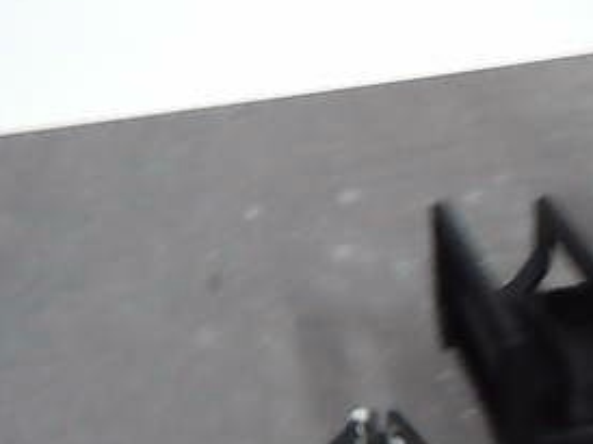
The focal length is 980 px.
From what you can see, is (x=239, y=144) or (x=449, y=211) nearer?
(x=449, y=211)

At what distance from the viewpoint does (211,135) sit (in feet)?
2.493

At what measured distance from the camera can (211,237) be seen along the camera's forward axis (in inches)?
24.23

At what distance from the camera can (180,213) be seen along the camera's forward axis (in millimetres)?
649

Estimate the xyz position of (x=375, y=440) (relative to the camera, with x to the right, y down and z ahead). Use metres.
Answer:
(0.010, 0.027, 0.119)

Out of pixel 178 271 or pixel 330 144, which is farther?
pixel 330 144

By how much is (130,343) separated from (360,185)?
20.8 cm

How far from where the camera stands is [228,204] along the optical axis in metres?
0.652

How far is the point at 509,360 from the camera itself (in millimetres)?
364

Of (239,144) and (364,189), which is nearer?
(364,189)

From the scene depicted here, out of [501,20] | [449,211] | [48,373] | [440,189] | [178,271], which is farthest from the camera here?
[501,20]

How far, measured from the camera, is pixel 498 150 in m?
0.685

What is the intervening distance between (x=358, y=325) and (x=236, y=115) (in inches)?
12.42

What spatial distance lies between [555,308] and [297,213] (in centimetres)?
20.4

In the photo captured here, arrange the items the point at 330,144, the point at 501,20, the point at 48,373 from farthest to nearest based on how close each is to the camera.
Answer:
the point at 501,20 > the point at 330,144 > the point at 48,373

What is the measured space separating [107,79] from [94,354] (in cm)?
34.3

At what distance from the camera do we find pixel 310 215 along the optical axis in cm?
62.9

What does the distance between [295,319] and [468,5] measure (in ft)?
1.309

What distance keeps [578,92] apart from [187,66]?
0.314m

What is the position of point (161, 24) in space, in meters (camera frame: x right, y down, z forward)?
(-0.106, -0.155, 0.792)

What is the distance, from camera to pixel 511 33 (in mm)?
831

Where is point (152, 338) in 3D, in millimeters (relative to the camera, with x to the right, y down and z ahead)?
(-75, 62, 525)

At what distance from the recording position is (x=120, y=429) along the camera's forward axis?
1.516 ft
